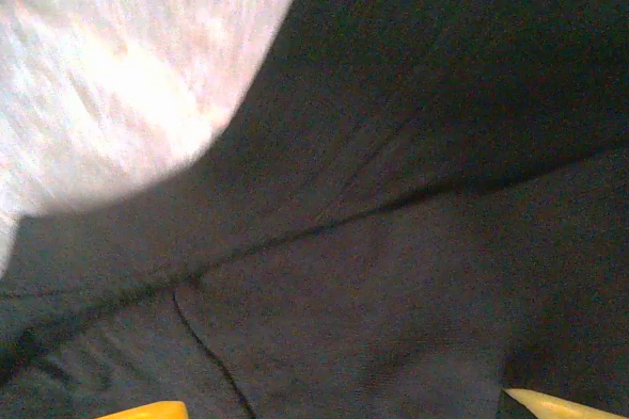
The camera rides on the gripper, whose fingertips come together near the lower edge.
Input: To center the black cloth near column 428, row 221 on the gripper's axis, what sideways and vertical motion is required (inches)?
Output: The sideways and vertical offset from the gripper's axis to the black cloth near column 428, row 221 is 0.8 in to the right and 1.4 in up.
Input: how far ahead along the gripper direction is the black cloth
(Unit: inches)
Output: Measured along the approach axis, the fingertips are short of the black cloth by 0.9 in.
